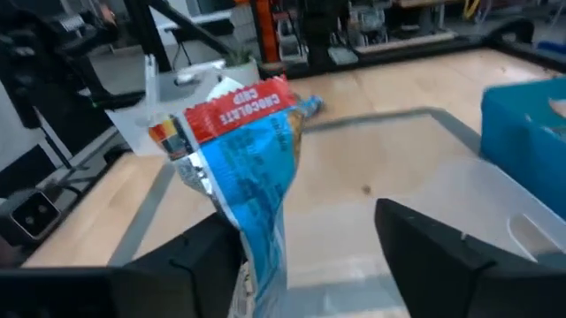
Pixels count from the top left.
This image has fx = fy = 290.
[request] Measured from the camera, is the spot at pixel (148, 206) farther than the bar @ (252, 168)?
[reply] yes
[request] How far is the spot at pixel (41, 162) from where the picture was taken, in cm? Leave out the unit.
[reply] 213.4
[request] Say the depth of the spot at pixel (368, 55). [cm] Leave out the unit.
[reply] 68.0
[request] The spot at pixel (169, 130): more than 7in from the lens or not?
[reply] no
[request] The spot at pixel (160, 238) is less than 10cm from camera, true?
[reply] no
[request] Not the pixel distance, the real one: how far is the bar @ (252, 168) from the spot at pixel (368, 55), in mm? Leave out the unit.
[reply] 682
